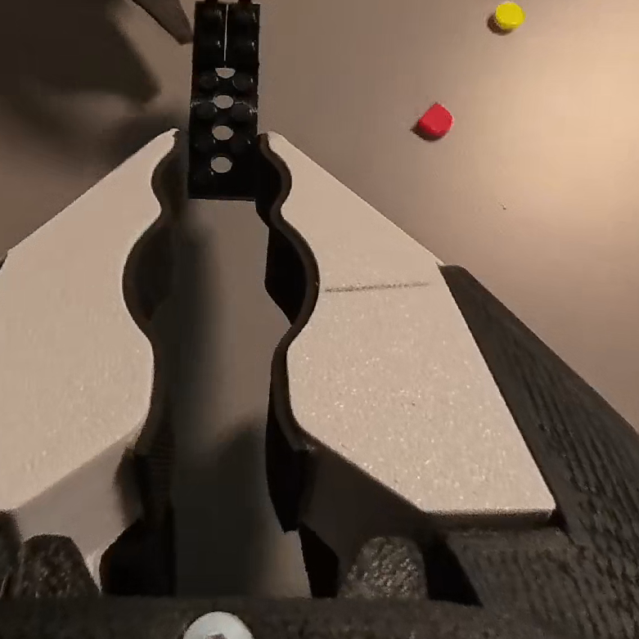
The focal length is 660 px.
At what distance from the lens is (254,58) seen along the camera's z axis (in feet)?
0.48

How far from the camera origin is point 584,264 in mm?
179

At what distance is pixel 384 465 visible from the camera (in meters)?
0.07

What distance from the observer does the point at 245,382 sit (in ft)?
0.53
